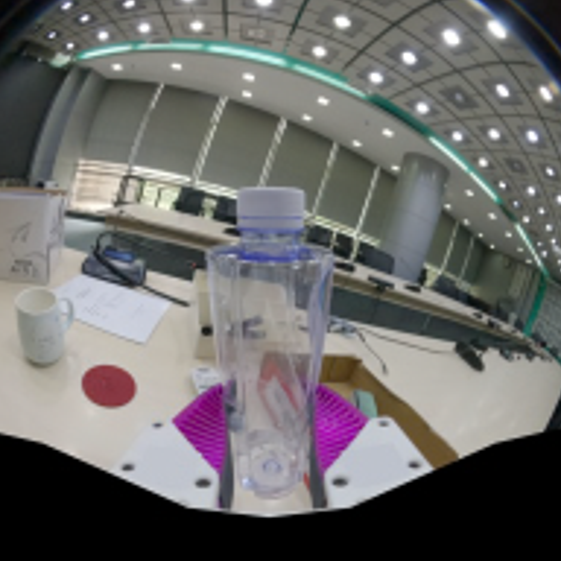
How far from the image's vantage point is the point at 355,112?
3.311 metres

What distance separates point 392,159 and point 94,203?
6.403 meters

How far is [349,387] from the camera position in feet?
1.674

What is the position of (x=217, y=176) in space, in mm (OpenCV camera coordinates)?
(-1258, -2114, 4779)

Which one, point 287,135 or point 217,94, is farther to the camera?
point 287,135

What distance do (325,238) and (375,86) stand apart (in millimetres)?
3434

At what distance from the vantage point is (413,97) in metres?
2.175

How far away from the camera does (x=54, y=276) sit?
1.557 ft

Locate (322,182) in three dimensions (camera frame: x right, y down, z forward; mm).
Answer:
(975, -2225, 5465)

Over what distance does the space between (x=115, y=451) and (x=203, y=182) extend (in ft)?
17.067

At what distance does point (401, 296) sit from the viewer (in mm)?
2134

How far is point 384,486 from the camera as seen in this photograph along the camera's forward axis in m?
0.053

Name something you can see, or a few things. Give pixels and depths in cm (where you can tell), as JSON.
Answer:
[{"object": "clear plastic water bottle", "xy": [270, 340]}, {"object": "pale table", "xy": [30, 404]}, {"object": "dark desk phone", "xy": [118, 261], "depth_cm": 62.9}, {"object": "white box-like appliance", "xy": [13, 232]}, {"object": "red round coaster", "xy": [109, 387], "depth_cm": 28.9}, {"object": "white cup", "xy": [42, 325]}]

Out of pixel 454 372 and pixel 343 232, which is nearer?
pixel 454 372

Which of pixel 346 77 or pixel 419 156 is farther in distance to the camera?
pixel 419 156

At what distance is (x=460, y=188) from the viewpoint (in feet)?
13.902

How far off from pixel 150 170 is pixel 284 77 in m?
3.113

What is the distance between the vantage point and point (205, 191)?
14.685 feet
